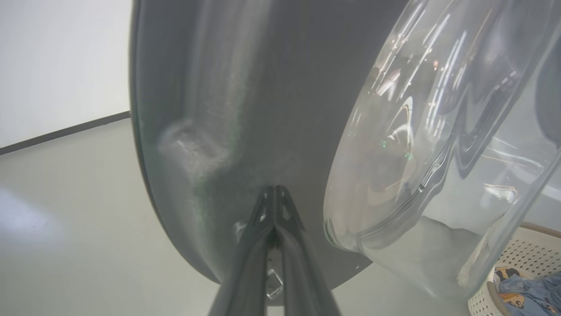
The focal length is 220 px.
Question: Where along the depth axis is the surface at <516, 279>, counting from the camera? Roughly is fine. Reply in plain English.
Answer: 437 mm or so.

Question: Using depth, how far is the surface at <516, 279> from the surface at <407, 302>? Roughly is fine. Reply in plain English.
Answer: Just about 247 mm.

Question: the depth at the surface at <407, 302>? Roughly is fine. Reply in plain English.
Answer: Roughly 459 mm from the viewpoint.

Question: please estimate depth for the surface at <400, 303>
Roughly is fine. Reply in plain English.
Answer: I'd say 461 mm.

